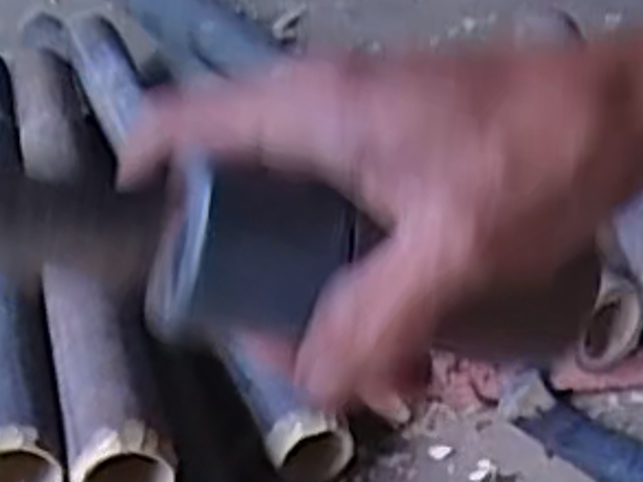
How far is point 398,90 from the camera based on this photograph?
0.272 metres

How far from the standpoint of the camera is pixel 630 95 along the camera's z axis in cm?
26.5

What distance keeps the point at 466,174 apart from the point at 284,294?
0.053 metres

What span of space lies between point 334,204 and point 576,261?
0.058m

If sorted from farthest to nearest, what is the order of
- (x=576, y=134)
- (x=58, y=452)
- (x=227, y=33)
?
(x=227, y=33)
(x=58, y=452)
(x=576, y=134)

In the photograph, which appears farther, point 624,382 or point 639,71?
point 624,382

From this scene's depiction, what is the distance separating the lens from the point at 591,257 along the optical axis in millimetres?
288

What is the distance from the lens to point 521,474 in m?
0.831

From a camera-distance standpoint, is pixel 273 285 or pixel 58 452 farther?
pixel 58 452

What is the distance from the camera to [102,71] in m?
1.228

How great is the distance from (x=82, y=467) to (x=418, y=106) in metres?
0.517

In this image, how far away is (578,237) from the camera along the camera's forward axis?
278 millimetres

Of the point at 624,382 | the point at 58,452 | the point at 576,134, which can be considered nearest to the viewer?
the point at 576,134

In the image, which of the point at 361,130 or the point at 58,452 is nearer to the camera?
the point at 361,130

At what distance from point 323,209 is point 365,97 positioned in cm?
2.8

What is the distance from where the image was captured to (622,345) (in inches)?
36.05

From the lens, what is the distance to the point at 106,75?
1.218 metres

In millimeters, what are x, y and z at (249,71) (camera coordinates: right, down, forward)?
(-79, -186, 1364)

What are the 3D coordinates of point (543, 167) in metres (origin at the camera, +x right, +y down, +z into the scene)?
(0.046, -0.015, 0.257)

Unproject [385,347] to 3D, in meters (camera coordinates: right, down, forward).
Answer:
(0.014, 0.023, 0.271)

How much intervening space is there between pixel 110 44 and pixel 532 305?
1.043 m

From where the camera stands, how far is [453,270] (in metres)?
0.258
